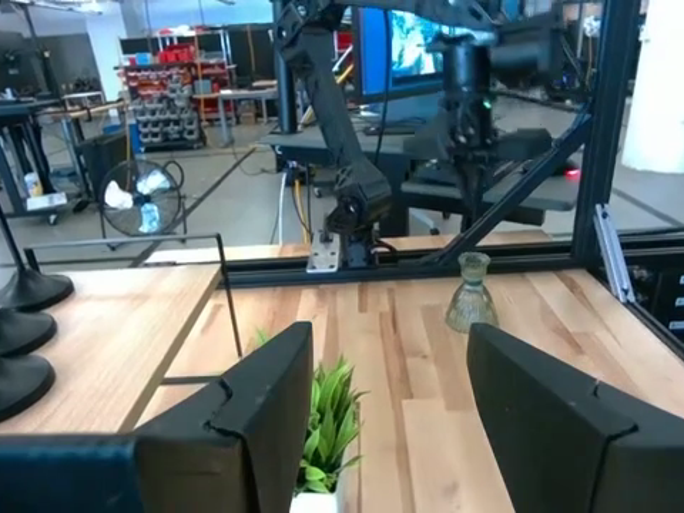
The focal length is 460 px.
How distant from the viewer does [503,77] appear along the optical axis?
0.524 m

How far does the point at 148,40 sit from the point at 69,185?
174.5 centimetres

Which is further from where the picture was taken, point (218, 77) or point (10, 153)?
point (218, 77)

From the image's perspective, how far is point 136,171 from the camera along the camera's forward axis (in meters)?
3.332

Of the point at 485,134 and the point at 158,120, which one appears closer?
the point at 485,134

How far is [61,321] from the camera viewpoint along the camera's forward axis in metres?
0.387

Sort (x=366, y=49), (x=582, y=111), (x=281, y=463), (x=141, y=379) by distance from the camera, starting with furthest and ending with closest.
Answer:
(x=366, y=49) → (x=582, y=111) → (x=141, y=379) → (x=281, y=463)

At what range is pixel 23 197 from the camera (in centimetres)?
360.6

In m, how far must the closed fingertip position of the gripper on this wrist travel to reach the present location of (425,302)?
0.549

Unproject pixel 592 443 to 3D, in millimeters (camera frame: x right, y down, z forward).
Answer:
(33, 25, 60)

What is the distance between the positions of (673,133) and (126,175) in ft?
13.450

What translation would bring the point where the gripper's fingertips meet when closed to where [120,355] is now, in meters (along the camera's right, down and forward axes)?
(-0.172, 0.052, 0.226)

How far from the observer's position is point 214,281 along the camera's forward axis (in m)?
0.444

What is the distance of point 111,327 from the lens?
14.63 inches

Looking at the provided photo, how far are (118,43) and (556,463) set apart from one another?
17.742 ft

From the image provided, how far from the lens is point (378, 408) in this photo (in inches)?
18.26

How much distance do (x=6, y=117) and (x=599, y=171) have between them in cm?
404.2

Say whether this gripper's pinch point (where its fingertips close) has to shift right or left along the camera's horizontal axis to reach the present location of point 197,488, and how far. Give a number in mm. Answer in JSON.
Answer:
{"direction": "left", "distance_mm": 26}

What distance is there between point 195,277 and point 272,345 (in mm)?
382

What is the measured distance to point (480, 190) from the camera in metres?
0.593

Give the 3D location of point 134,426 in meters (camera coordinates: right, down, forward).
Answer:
(-0.127, 0.105, 0.283)

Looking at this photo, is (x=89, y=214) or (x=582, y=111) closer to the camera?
(x=582, y=111)

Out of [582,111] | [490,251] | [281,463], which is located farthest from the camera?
[490,251]

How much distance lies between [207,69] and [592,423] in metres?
5.369

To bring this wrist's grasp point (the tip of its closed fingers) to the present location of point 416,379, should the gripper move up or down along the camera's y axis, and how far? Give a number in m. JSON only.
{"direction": "down", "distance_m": 0.115}

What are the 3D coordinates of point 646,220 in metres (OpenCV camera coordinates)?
(1.878, -0.223, 2.794)

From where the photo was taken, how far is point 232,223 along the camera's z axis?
11.272ft
